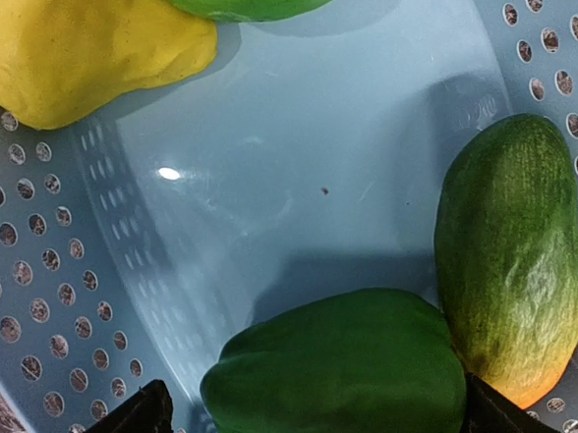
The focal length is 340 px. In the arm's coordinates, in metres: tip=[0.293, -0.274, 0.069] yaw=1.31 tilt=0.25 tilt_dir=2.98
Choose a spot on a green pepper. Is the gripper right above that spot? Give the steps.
Green pepper: at (340, 378)
Spot straight below the gripper: (314, 400)
Offset right in the picture ≈ 0.006 m
Offset up in the picture ≈ 0.015 m
Picture right, in the arm's axes = (cos(yaw), sin(yaw)) = (cos(1.31), sin(1.31)) = (0.258, 0.966)
Picture up, in the arm's axes = (-sin(yaw), cos(yaw)) = (-0.966, 0.258)
Move = offset right × picture right + offset up × picture up = 0.006 × (0.258, 0.966) + 0.015 × (-0.966, 0.258) = (-0.013, 0.010) m
Target = tip + move = (0.293, -0.274) + (-0.013, 0.010) = (0.280, -0.264) m
Length of the move = √((-0.013)² + 0.010²) = 0.016 m
Lined up (within 0.02 m)? 0.016 < 0.02, so yes
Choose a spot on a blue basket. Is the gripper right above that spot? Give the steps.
Blue basket: at (294, 132)
Spot straight below the gripper: (314, 400)
Offset right in the picture ≈ -0.007 m
Offset up in the picture ≈ 0.082 m
Picture right, in the arm's axes = (cos(yaw), sin(yaw)) = (cos(1.31), sin(1.31)) = (0.258, 0.966)
Picture up, in the arm's axes = (-sin(yaw), cos(yaw)) = (-0.966, 0.258)
Move = offset right × picture right + offset up × picture up = -0.007 × (0.258, 0.966) + 0.082 × (-0.966, 0.258) = (-0.081, 0.014) m
Target = tip + move = (0.293, -0.274) + (-0.081, 0.014) = (0.212, -0.260) m
Length of the move = √((-0.081)² + 0.014²) = 0.082 m
Lined up (within 0.02 m)? 0.082 ≥ 0.02, so no
